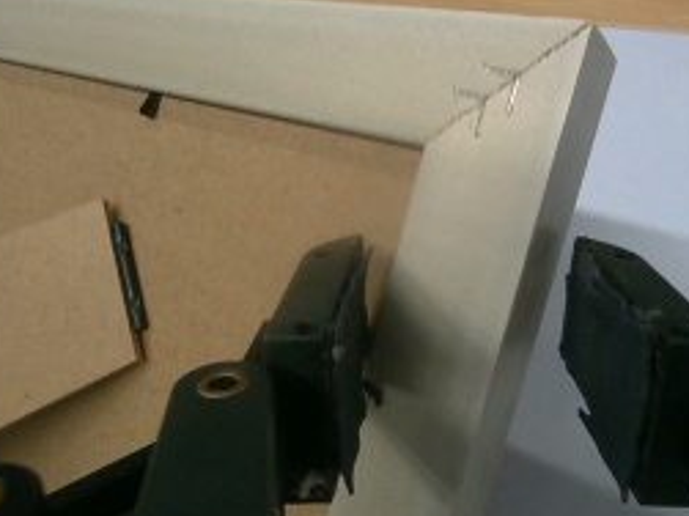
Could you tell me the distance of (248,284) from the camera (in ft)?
0.423

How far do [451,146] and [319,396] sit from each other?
43mm

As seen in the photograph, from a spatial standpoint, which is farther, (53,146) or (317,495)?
(53,146)

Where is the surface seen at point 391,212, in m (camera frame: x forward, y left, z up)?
(0.102, -0.008, 0.008)

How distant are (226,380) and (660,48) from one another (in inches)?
10.21

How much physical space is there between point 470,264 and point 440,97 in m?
0.027

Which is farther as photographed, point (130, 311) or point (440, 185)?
point (130, 311)

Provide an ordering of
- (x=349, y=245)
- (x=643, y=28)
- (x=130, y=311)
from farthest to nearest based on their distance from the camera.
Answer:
(x=643, y=28)
(x=130, y=311)
(x=349, y=245)

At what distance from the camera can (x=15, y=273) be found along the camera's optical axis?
0.158 meters

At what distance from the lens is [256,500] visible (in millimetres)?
53

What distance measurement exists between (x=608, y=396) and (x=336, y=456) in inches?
1.51

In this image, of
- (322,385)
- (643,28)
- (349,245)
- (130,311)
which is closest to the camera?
(322,385)

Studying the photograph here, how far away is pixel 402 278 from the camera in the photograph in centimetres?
9.6

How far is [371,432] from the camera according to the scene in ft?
0.322

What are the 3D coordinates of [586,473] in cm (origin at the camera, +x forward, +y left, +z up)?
(16.4, -6.9, -6.2)

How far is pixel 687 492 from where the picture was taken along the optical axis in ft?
0.235

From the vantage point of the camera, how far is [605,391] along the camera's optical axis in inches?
3.16

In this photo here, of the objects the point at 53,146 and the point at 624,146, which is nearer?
the point at 53,146

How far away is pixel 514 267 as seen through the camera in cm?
8.3

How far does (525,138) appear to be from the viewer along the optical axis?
8.3 centimetres

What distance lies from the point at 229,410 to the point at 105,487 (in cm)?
1.5

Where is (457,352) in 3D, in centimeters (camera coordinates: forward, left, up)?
(8.9, -1.7, -1.4)
